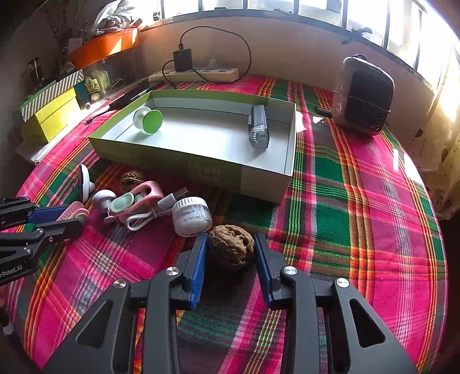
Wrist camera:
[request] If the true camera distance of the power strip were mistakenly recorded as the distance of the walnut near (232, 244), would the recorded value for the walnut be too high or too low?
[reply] too high
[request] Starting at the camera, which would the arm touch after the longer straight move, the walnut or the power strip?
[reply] the power strip
